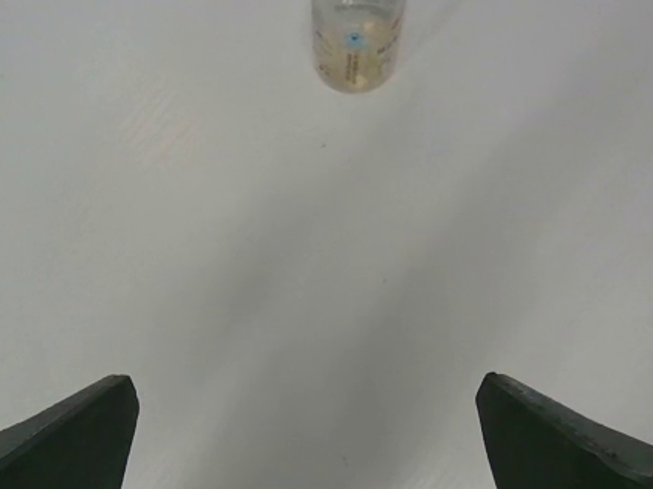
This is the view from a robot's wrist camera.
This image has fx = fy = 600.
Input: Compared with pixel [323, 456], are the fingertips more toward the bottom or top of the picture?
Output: The fingertips are nearer the top of the picture than pixel [323, 456].
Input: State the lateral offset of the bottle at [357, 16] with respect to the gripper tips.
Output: The lateral move that lines the hand up with the bottle at [357, 16] is 2.5 cm to the right.
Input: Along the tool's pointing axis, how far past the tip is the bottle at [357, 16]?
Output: Along where the gripper points, the separation between its tips and the bottle at [357, 16] is 23.1 cm.
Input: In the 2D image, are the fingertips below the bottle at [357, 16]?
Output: Yes.
